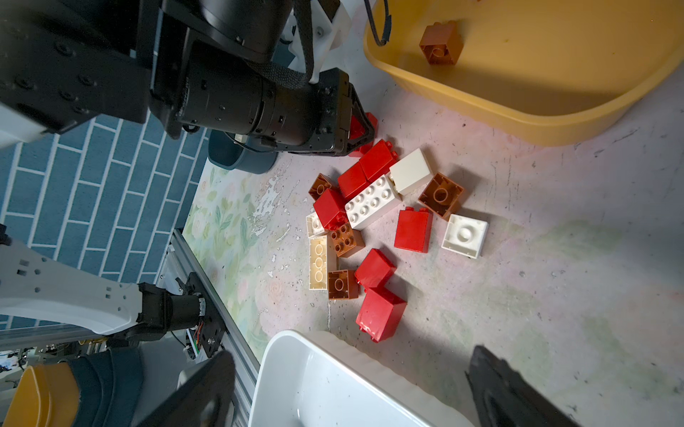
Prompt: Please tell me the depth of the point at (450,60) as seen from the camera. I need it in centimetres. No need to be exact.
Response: Approx. 26 centimetres.

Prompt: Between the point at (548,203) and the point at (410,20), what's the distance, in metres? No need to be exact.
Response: Approx. 0.24 metres.

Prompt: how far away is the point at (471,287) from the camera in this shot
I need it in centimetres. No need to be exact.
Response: Approx. 22 centimetres.

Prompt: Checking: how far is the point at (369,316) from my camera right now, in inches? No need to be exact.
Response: Approx. 10 inches.

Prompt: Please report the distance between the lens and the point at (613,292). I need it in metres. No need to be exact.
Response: Approx. 0.17 metres.

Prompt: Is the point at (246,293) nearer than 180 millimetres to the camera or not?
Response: No.

